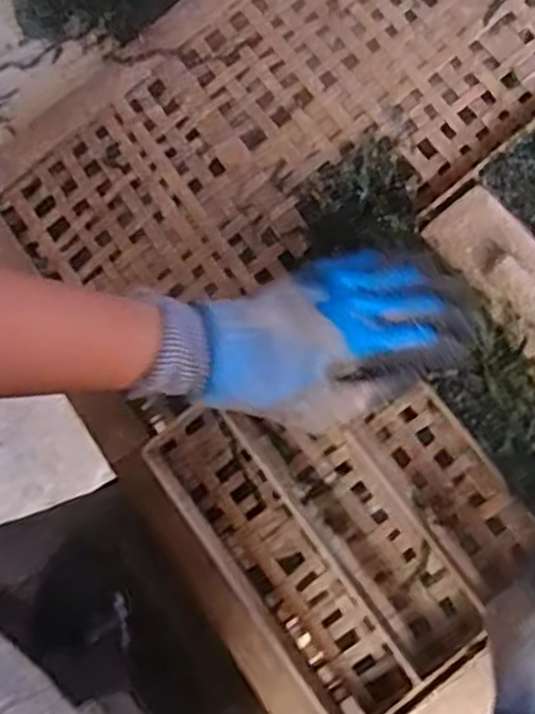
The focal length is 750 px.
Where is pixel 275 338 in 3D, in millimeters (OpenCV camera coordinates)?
(5, -12, 427)

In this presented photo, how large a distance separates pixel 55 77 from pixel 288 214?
1.045ft

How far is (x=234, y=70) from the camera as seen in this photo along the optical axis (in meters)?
0.575

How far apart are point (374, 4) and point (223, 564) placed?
428 mm

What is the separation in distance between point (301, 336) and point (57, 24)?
1.602 ft

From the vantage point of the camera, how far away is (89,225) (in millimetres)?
600

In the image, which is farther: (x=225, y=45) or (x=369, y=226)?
(x=225, y=45)

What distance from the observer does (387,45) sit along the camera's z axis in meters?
0.540

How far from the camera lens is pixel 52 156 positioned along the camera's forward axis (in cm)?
61.1

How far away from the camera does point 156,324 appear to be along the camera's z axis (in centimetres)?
42.5

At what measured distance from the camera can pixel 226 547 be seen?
1.842 feet

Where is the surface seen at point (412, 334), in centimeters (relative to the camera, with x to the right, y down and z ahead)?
(8.5, -1.4, 43.8)

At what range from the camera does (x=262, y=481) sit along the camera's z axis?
55.7cm

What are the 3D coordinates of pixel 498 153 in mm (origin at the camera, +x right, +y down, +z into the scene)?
(159, -140, 492)

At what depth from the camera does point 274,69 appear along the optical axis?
567 mm

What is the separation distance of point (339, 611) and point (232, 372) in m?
0.210

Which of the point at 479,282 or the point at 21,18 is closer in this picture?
the point at 479,282

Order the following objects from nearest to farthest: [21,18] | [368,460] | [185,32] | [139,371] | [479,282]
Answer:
1. [139,371]
2. [479,282]
3. [368,460]
4. [185,32]
5. [21,18]

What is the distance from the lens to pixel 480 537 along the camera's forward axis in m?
0.514

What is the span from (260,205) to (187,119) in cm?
9.7

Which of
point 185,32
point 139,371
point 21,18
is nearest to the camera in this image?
point 139,371

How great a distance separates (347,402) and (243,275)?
157 mm

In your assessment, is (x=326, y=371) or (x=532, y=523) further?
(x=532, y=523)
